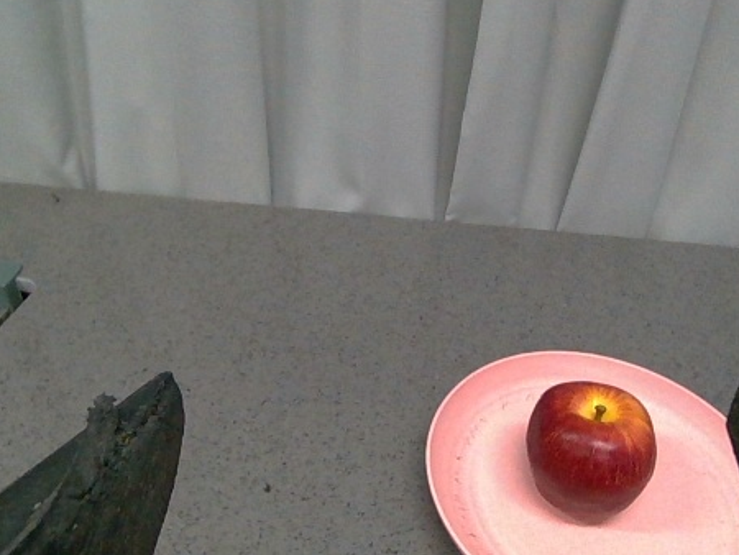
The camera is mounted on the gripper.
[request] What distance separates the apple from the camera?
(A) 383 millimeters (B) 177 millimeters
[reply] (A) 383 millimeters
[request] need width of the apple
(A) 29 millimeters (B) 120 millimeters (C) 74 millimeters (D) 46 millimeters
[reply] (C) 74 millimeters
